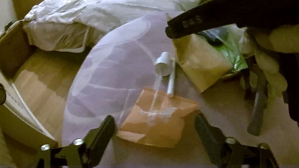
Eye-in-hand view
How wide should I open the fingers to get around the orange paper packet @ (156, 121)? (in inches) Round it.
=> 2 in
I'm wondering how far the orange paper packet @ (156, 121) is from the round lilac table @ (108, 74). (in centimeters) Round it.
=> 9 cm
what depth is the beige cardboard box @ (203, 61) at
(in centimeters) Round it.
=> 15 cm
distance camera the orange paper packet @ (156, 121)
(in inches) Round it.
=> 5 in
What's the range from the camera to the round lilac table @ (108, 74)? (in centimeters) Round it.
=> 17 cm
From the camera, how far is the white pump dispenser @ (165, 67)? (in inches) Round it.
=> 6 in
